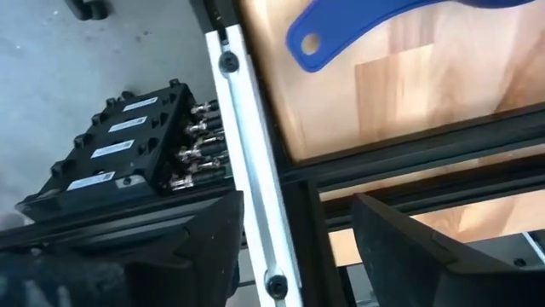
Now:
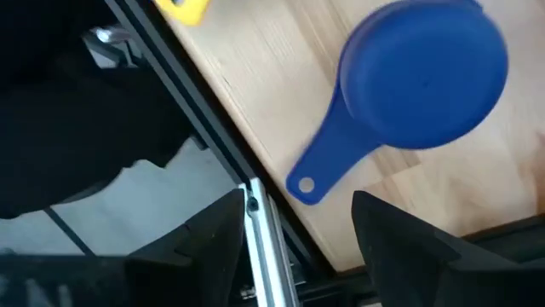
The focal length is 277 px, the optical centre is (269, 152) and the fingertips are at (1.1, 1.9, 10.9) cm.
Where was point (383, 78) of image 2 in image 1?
out of view
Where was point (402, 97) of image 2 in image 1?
out of view
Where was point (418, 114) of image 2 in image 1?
out of view
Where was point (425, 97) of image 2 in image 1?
out of view
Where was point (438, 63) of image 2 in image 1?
out of view
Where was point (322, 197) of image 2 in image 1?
[325, 63]
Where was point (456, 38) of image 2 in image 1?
out of view
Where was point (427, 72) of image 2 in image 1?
out of view
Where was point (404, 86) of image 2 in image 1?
out of view
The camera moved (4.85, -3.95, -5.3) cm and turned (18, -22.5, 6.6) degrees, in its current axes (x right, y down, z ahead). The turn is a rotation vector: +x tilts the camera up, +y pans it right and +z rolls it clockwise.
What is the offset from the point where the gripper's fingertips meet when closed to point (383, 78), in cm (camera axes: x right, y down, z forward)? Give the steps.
Same point in image 1: out of view, so can't triangulate
Estimated depth ≈ 12.0 cm
Right of the camera = (x - centre x) * depth / focal length = (383 - 269) * 12.0 / 277 = 4.9 cm
Down from the camera = (y - centre y) * depth / focal length = (78 - 152) * 12.0 / 277 = -3.2 cm
From the fingertips = (right, down, depth) - fingertips = (4.9, -3.2, 12.0) - (1.1, 1.9, 10.9) = (3.8, -5.1, 1.1) cm
Between the fingers? no
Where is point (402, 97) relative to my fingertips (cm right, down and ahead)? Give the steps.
Same point in image 1: out of view, so can't triangulate
Estimated depth ≈ 11.9 cm
Right of the camera = (x - centre x) * depth / focal length = (402 - 269) * 11.9 / 277 = 5.7 cm
Down from the camera = (y - centre y) * depth / focal length = (97 - 152) * 11.9 / 277 = -2.4 cm
From the fingertips = (right, down, depth) - fingertips = (5.7, -2.4, 11.9) - (1.1, 1.9, 10.9) = (4.6, -4.3, 1.0) cm
Between the fingers? no
